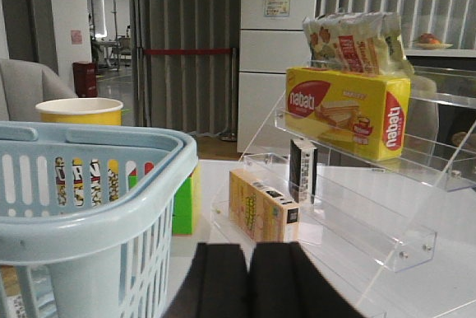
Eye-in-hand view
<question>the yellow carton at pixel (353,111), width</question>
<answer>~9.0 centimeters</answer>
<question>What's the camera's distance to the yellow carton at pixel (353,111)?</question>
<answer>~48.1 centimeters</answer>
